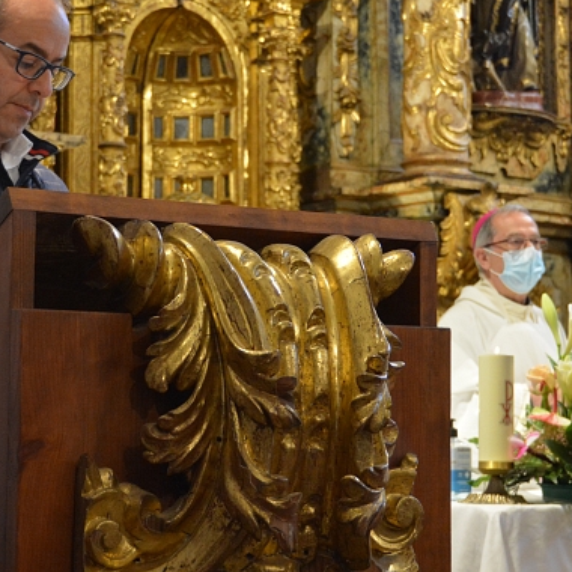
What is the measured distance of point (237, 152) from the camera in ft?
24.9

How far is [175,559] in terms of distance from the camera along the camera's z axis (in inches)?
51.8

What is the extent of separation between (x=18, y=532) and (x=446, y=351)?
522mm

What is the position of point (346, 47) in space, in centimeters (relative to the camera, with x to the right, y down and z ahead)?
(32, -126, 772)

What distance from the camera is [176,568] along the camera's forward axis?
1.32m

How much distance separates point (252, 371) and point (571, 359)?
2.67 metres

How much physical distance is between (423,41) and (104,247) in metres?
6.26

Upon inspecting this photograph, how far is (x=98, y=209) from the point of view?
135cm

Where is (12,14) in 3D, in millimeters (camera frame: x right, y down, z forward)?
(-398, -396, 2138)

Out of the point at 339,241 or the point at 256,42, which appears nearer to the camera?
the point at 339,241

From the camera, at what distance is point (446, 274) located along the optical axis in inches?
279

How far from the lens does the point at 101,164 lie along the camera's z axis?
22.4 feet

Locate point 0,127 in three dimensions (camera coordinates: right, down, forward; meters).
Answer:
(-0.43, -0.24, 2.21)

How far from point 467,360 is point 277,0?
2972mm

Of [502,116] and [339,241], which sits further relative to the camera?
[502,116]

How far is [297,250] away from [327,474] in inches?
8.7

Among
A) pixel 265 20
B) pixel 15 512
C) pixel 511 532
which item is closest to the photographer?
pixel 15 512

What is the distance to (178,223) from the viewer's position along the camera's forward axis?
137cm

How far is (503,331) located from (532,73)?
319cm

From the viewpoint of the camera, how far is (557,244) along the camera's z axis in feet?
27.5

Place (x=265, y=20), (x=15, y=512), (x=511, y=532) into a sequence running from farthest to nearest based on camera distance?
(x=265, y=20), (x=511, y=532), (x=15, y=512)

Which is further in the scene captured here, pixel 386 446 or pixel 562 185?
pixel 562 185

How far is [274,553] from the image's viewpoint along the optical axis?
1339mm
